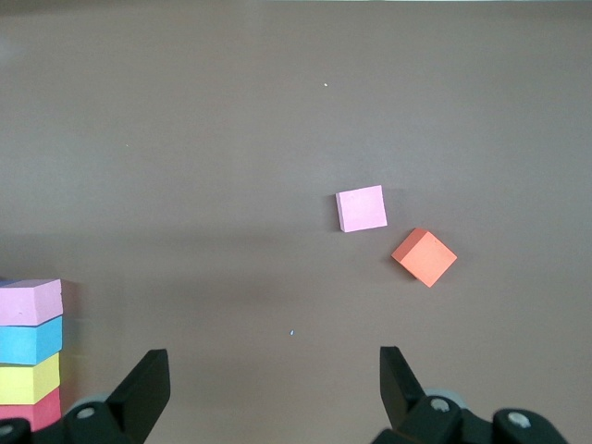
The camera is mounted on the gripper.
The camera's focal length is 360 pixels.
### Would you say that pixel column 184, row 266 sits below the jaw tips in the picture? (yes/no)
No.

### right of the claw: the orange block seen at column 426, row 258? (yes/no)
Yes.

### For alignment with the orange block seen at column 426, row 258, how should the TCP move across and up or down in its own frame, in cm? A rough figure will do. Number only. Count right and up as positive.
(20, -3)

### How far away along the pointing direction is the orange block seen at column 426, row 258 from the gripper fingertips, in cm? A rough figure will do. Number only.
36

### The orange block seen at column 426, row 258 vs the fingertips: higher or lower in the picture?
Higher.

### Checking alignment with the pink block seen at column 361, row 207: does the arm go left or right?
right

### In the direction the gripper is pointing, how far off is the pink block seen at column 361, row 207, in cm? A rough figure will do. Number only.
37

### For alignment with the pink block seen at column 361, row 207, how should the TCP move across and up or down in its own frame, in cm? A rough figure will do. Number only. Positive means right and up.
(11, 4)

